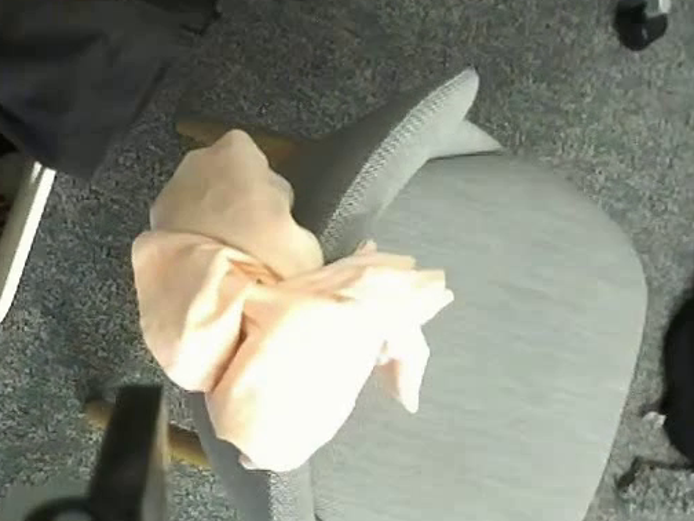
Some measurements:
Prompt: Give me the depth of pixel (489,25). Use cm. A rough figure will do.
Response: Maybe 156 cm.

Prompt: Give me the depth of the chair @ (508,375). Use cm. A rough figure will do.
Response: Maybe 108 cm.

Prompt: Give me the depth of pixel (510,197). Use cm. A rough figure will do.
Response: Maybe 106 cm.

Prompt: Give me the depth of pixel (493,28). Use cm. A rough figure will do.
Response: Maybe 156 cm.

